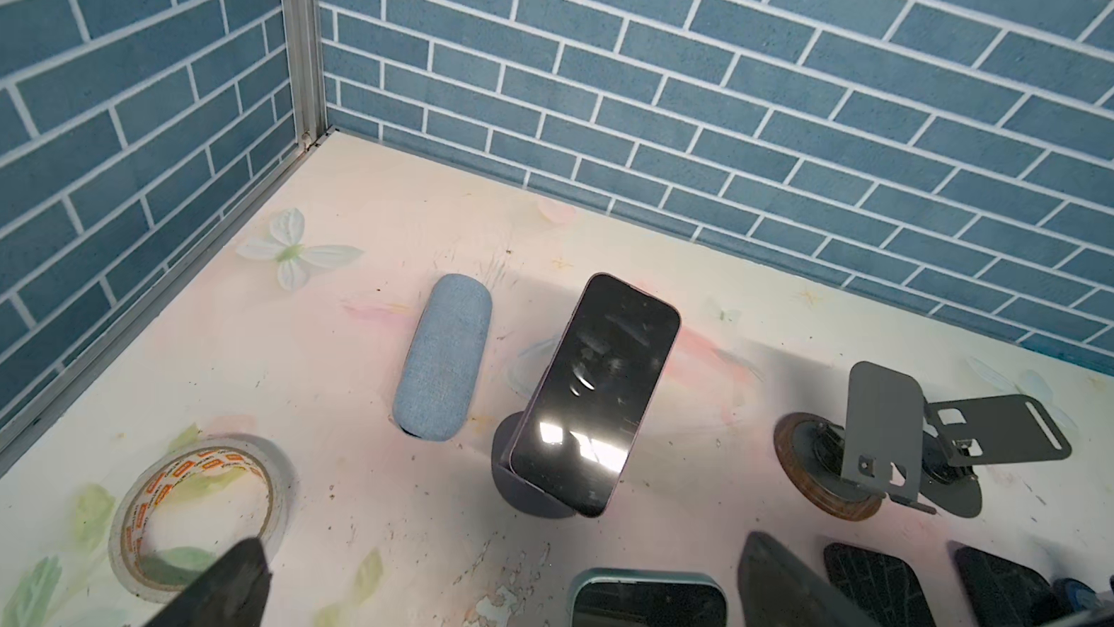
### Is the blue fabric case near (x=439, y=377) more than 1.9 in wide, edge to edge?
Yep

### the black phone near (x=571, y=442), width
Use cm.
Looks like 7.0 cm.

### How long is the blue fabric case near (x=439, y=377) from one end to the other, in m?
Best guess, 0.151 m.

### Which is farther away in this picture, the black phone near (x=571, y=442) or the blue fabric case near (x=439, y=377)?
The blue fabric case, it's more distant.

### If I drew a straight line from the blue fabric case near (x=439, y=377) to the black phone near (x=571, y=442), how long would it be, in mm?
approx 118 mm

